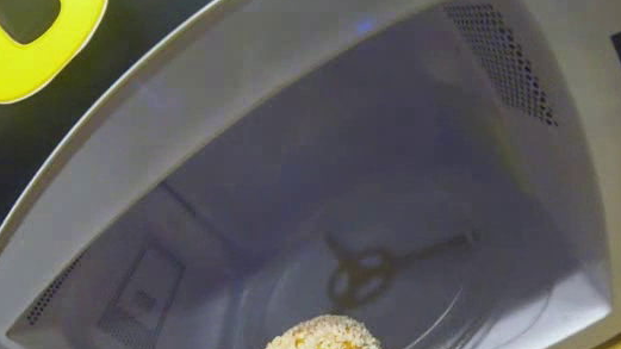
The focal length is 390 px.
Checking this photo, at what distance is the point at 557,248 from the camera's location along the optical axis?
0.19m

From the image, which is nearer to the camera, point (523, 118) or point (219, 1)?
point (219, 1)

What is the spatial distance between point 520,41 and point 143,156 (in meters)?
0.12

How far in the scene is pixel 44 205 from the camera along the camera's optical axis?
4.14 inches

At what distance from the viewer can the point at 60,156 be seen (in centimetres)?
9.8

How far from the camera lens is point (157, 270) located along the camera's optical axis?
13.07 inches

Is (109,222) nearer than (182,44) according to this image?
No

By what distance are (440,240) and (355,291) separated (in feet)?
0.25

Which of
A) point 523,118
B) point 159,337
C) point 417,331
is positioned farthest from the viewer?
point 159,337

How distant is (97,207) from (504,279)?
0.21 m

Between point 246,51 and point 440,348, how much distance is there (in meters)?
0.19

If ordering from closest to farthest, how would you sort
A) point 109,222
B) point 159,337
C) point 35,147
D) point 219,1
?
point 219,1 → point 109,222 → point 159,337 → point 35,147

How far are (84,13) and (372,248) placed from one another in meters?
0.51

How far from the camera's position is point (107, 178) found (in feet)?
0.34

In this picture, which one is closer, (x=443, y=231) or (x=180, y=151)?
(x=180, y=151)

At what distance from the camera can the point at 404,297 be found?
235mm

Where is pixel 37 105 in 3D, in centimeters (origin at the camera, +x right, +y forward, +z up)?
(-38.9, 45.1, 14.2)

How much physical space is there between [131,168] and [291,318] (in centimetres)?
22.3

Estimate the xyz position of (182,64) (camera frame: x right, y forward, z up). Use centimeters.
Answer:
(-3.1, 8.9, 3.2)

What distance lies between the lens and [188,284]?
352mm

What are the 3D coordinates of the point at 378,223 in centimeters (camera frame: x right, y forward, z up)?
(5.9, 32.5, -4.7)

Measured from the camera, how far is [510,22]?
103mm

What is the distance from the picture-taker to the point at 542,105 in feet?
0.41
